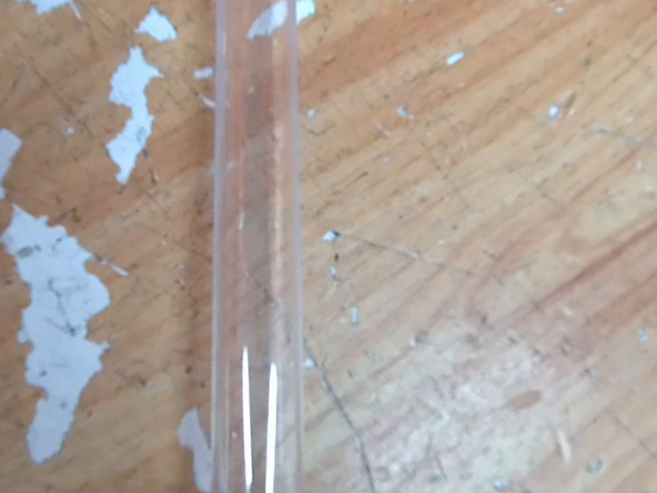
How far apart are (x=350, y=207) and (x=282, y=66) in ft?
0.090

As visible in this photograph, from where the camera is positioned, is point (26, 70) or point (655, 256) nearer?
point (26, 70)

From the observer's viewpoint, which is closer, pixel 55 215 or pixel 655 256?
pixel 55 215

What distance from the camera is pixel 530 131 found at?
12.2cm

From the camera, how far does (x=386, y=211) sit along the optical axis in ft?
0.369

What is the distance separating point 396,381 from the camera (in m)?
0.110

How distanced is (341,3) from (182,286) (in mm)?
59

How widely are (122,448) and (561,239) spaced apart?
0.090m

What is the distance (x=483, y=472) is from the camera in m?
0.112

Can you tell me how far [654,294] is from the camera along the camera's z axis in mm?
126

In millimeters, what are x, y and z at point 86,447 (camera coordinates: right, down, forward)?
(-40, 31, 94)

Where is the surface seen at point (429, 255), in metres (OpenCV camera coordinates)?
(0.018, 0.002, 0.114)

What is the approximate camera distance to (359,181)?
0.367 feet

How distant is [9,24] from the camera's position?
0.320 feet

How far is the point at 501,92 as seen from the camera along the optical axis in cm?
12.2

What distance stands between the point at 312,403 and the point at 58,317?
4.6 centimetres

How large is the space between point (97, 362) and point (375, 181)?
0.191ft

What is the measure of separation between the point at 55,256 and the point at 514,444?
89 mm

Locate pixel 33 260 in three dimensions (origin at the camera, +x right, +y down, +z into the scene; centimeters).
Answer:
(-5.0, 0.2, 9.5)

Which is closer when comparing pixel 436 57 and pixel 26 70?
pixel 26 70

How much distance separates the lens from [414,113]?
116mm
